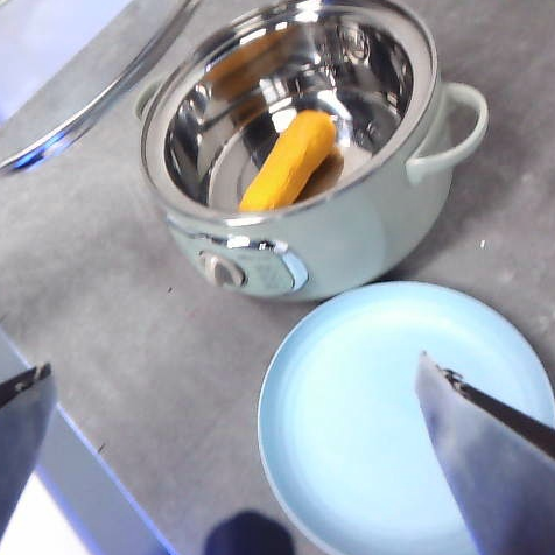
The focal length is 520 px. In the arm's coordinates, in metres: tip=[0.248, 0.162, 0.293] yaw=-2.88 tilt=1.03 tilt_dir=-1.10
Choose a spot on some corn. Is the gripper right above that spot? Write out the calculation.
Corn: at (290, 161)
Going straight down, the gripper lands at: (368, 548)
Gap right in the image ≈ -0.017 m
Gap up in the image ≈ 0.275 m
Image right, in the arm's axes = (cos(yaw), sin(yaw)) = (cos(-2.88), sin(-2.88)) = (-0.966, -0.259)
Image up, in the arm's axes = (-sin(yaw), cos(yaw)) = (0.259, -0.966)
Move = gap right × image right + gap up × image up = -0.017 × (-0.966, -0.259) + 0.275 × (0.259, -0.966) = (0.088, -0.261) m
New position = tip + move = (0.248, 0.162) + (0.088, -0.261) = (0.336, -0.099) m
Distance to move = √(0.088² + (-0.261)²) = 0.275 m
Lined up (within 0.02 m)? 0.275 ≥ 0.02, so no
